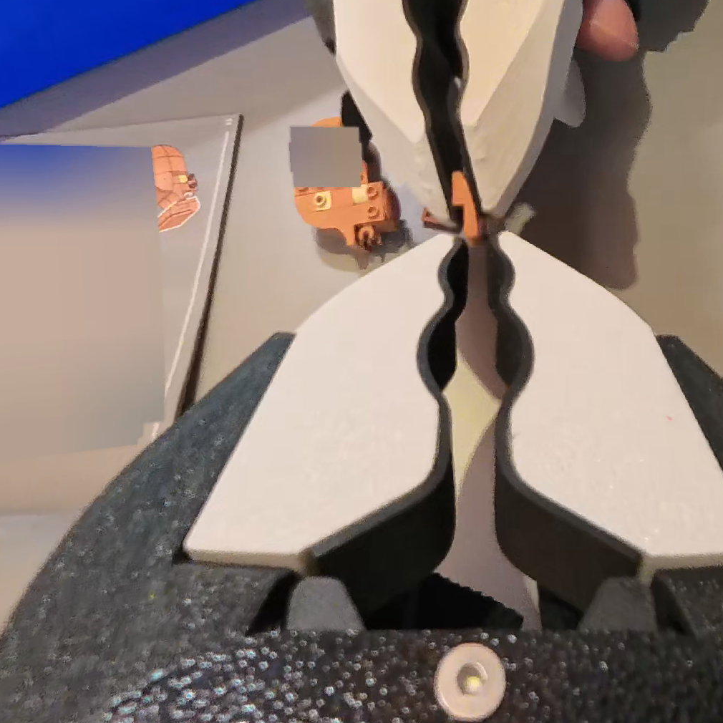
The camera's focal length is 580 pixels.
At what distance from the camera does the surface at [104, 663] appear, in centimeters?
6.4

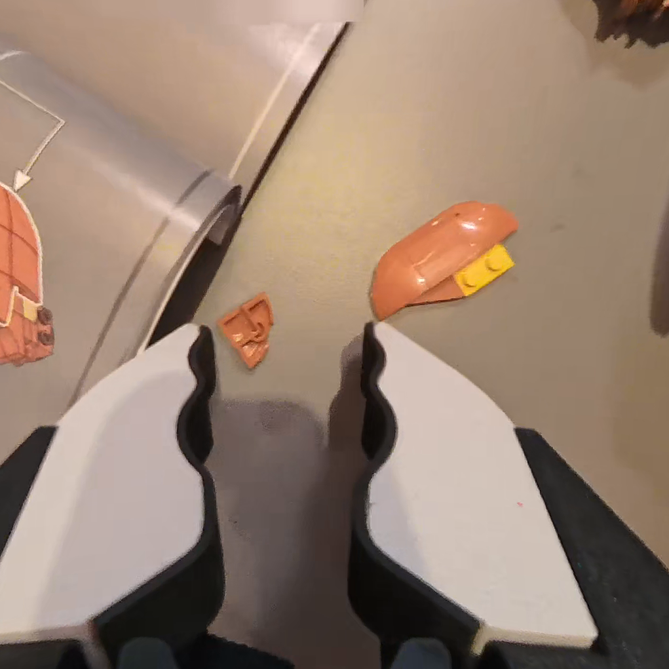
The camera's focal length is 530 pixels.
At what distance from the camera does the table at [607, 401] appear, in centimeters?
16.6

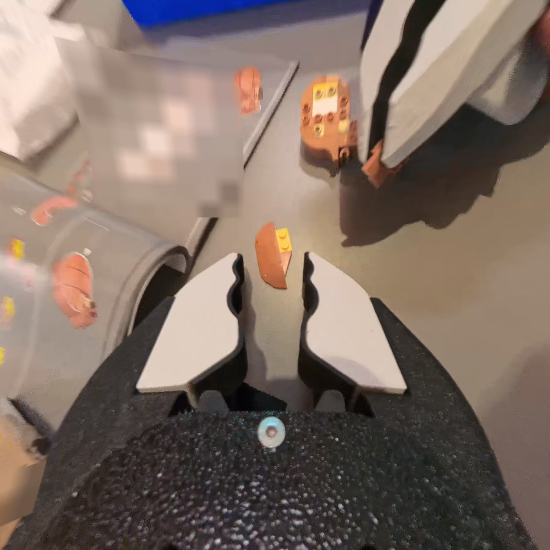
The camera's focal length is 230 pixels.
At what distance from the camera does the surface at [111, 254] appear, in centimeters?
12.6

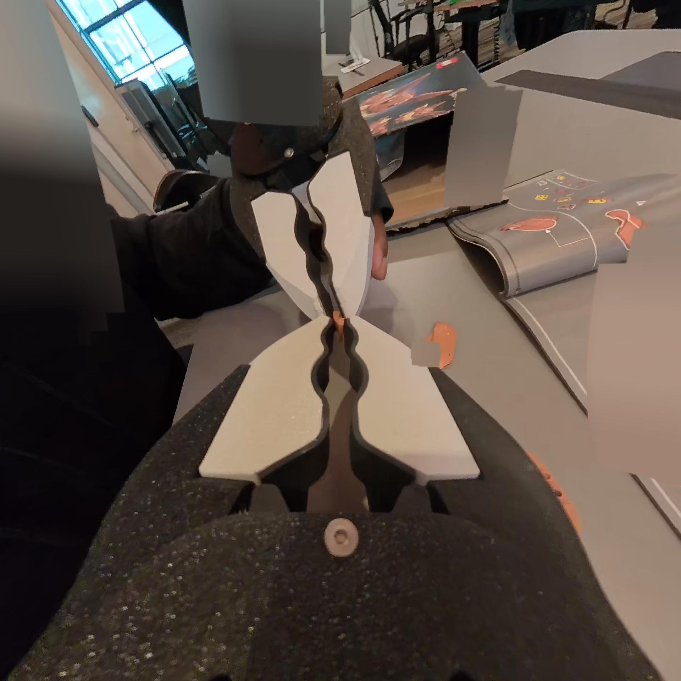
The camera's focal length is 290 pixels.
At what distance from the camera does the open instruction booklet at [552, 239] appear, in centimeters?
20.1

